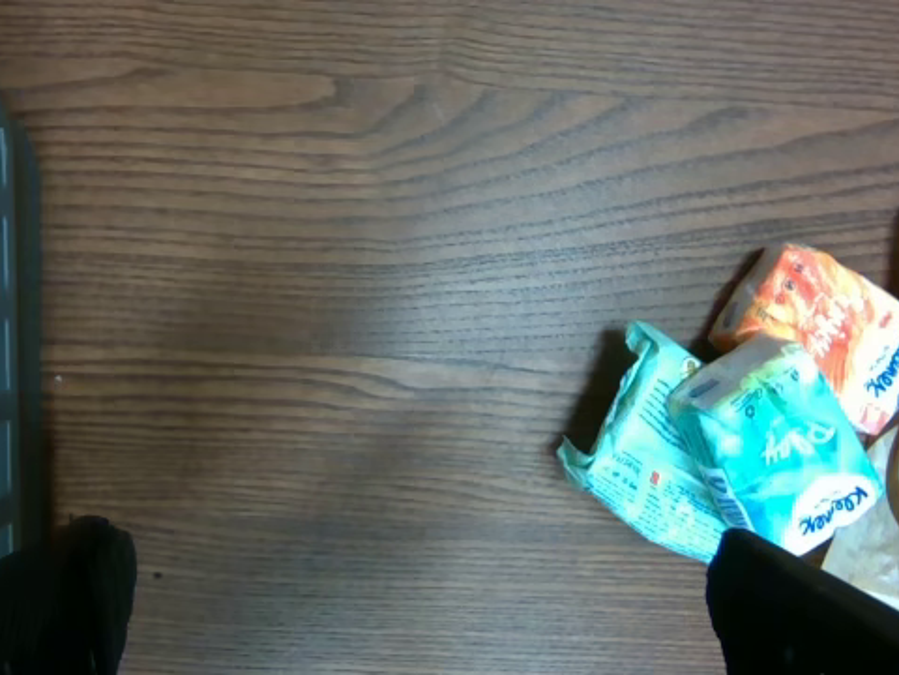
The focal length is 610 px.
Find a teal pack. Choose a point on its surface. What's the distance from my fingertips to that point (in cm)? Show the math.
Where the fingertips would meet: at (410, 554), depth ≈ 9.5 cm
Teal pack: at (757, 413), depth ≈ 21.9 cm
Ahead = object depth − fingertip depth = 21.9 − 9.5 = 12.4 cm
Right of the fingertips ≈ 12.4 cm
Down from the fingertips ≈ -0.7 cm
Distance = √(ahead² + right² + down²) = √(12.4² + 12.4² + (-0.7)²) = 17.6 cm
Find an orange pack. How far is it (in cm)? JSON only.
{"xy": [802, 300], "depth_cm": 25.1}
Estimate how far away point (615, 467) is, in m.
0.237
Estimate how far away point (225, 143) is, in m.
0.265
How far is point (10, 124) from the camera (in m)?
0.221
